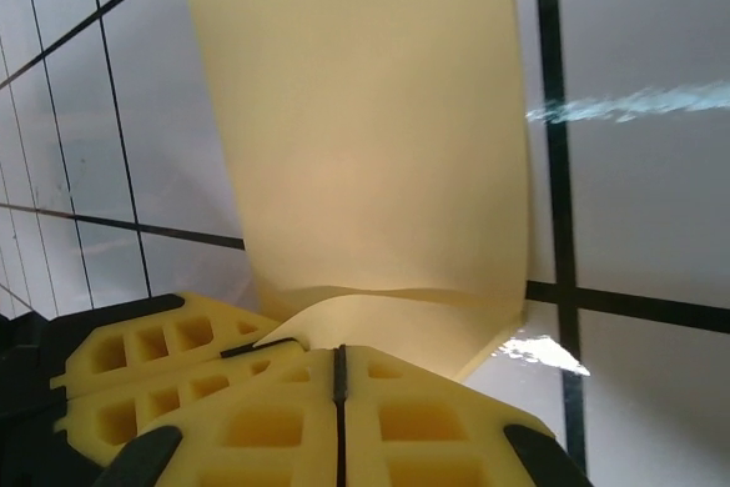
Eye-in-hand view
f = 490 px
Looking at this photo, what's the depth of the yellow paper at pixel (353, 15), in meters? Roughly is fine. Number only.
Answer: 0.12
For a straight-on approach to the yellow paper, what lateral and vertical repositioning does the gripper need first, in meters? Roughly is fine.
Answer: right 0.00 / up 0.06
